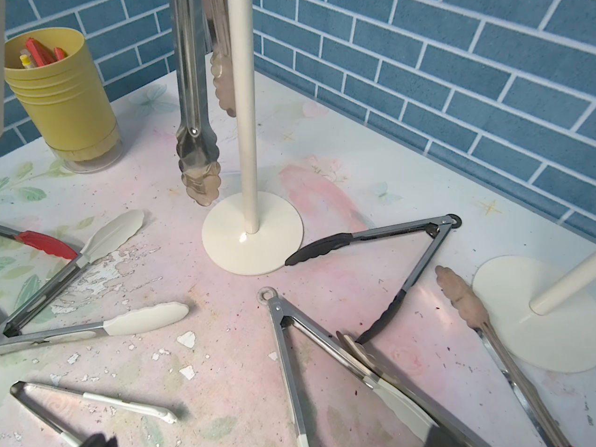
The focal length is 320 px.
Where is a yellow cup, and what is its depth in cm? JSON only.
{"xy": [61, 94], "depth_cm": 42.3}
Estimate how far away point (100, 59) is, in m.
0.63
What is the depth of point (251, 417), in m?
0.32
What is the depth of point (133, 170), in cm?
52.8
